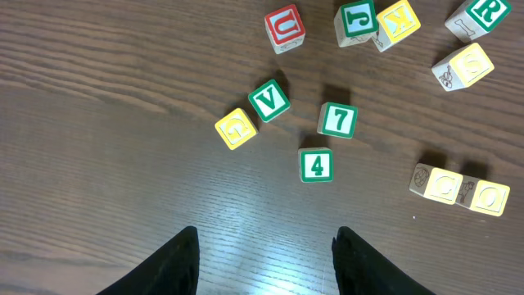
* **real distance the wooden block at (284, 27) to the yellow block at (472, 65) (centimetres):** 17.3
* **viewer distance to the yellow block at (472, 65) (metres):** 0.238
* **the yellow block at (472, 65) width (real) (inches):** 1.2
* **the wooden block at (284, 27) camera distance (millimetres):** 244
